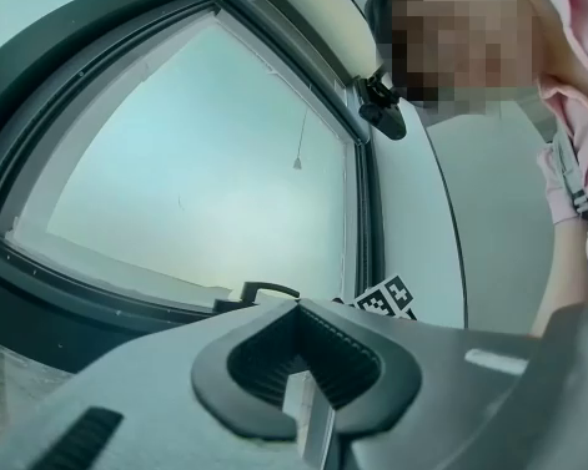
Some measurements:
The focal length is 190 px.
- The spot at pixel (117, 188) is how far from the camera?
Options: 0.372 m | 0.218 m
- 0.218 m
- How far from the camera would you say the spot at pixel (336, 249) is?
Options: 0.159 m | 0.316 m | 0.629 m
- 0.629 m
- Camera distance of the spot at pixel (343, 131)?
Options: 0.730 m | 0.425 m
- 0.730 m
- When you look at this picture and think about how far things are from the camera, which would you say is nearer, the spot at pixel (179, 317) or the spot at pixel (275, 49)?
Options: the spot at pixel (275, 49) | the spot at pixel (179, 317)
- the spot at pixel (179, 317)
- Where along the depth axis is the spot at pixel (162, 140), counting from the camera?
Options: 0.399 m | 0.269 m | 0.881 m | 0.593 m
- 0.269 m
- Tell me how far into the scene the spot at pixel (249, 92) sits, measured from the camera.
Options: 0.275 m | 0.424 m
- 0.424 m
